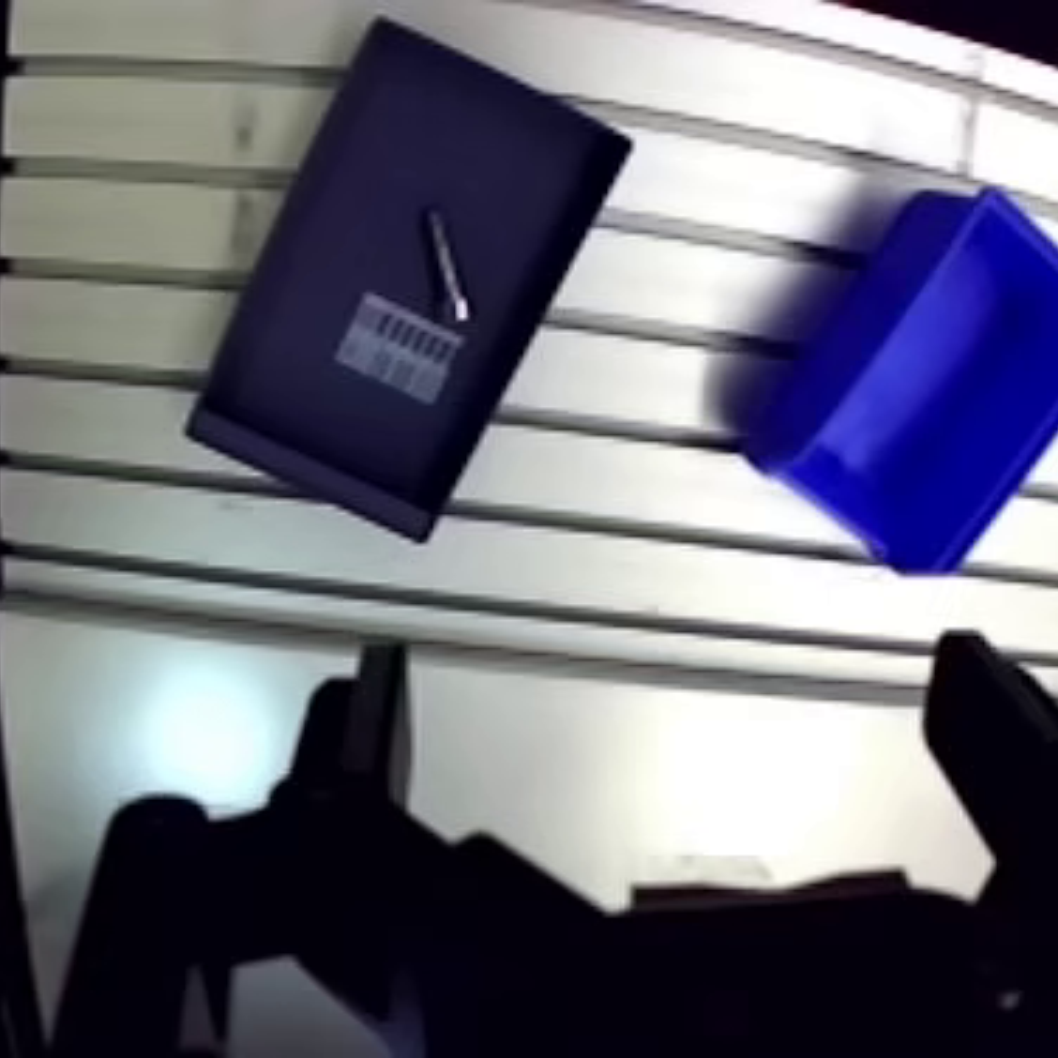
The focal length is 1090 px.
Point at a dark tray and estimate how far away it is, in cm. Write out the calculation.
Location: (507, 173)
Edge pixels: (299, 489), (506, 76)
Apparent size = √((506 − 299)² + (489 − 76)²) = 462 px
Actual size ≈ 21.2 cm
Depth = focal length × actual size ÷ apparent size = 1090 × 21.2 ÷ 462 = 50.0 cm
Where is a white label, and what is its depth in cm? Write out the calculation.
Location: (403, 353)
Edge pixels: (347, 324), (449, 372)
Apparent size = √((449 − 347)² + (372 − 324)²) = 113 px
Actual size ≈ 5.3 cm
Depth = focal length × actual size ÷ apparent size = 1090 × 5.3 ÷ 113 = 51.1 cm
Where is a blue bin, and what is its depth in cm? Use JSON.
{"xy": [955, 353], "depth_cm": 50.8}
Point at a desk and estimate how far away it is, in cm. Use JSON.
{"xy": [704, 592], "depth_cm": 55.2}
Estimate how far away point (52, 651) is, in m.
0.54
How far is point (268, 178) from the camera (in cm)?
47.8
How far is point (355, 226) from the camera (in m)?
0.48
